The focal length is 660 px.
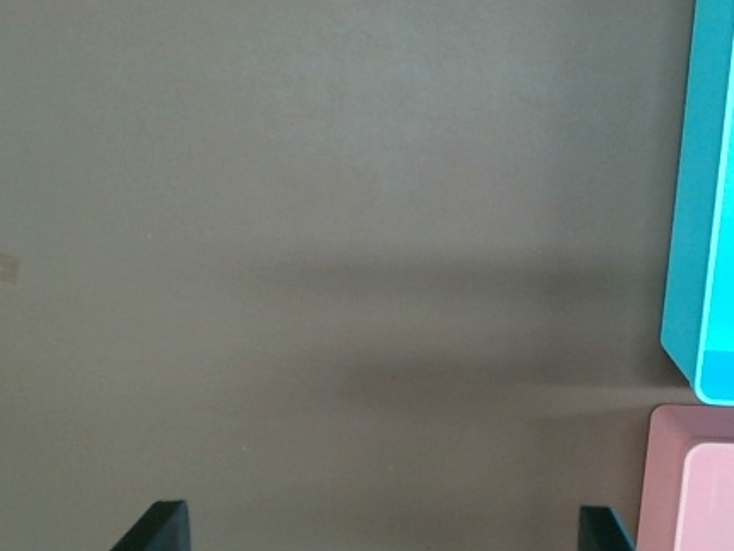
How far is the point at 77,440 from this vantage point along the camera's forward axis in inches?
23.54

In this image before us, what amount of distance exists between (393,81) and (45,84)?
0.897 ft

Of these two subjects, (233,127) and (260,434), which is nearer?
(233,127)

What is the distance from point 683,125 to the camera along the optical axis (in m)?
0.493

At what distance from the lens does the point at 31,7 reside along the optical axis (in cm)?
53.4

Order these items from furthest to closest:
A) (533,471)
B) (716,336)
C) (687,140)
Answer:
(533,471) → (716,336) → (687,140)

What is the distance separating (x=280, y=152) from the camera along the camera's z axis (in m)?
0.535

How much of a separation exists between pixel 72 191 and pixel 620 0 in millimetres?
458

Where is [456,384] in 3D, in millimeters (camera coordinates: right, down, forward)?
(77, 93, 555)

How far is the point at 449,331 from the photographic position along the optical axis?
0.547 m

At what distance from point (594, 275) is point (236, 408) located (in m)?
0.323

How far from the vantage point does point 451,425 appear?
562 millimetres

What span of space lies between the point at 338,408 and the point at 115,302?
20.6 centimetres

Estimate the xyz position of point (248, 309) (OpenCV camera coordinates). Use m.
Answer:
(-0.097, 0.028, 0.561)

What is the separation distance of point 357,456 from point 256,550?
13.0cm

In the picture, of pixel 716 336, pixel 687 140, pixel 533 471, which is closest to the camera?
pixel 687 140

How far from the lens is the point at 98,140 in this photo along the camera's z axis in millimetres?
548

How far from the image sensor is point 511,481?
1.856 feet

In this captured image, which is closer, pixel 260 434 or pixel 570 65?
pixel 570 65

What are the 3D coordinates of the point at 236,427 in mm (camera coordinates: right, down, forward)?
(-111, 131, 581)

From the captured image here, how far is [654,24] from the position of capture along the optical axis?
48.7 centimetres

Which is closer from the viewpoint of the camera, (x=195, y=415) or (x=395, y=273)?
(x=395, y=273)

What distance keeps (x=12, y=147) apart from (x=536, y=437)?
49.1 centimetres
